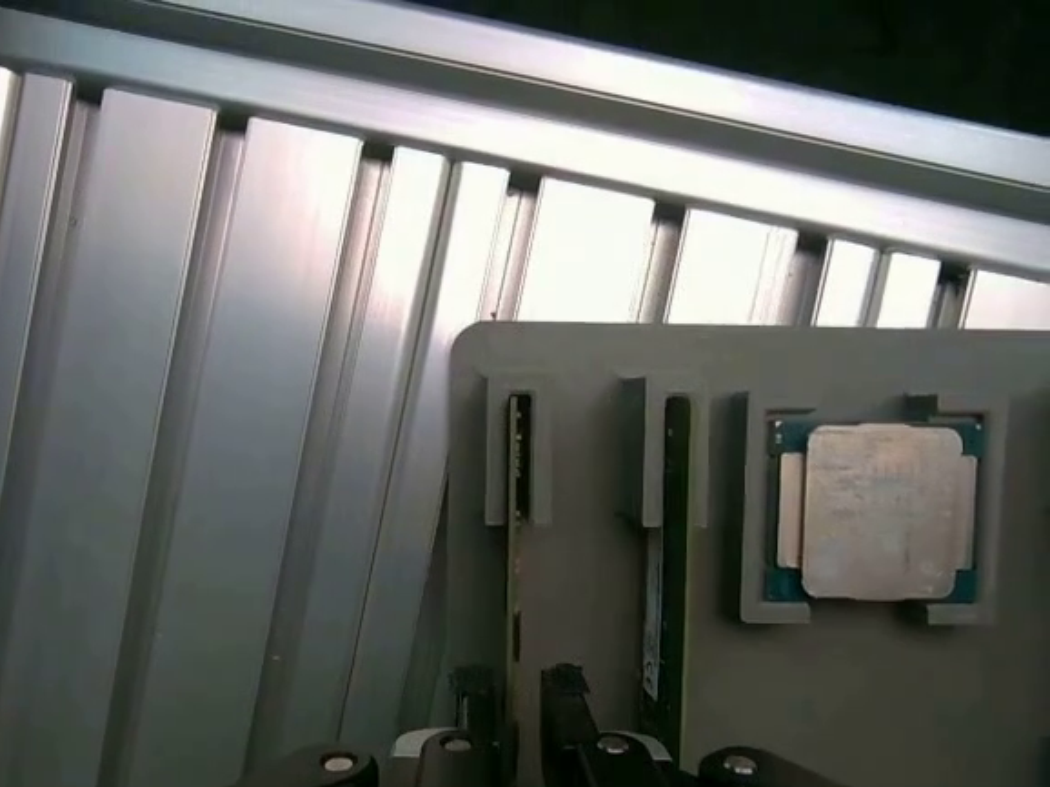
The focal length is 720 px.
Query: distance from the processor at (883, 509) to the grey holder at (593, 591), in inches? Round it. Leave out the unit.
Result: 3
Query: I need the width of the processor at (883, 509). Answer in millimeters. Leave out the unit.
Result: 49
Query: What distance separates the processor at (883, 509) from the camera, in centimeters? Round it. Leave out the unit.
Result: 17
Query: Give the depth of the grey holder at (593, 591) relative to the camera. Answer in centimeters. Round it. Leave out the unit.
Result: 19
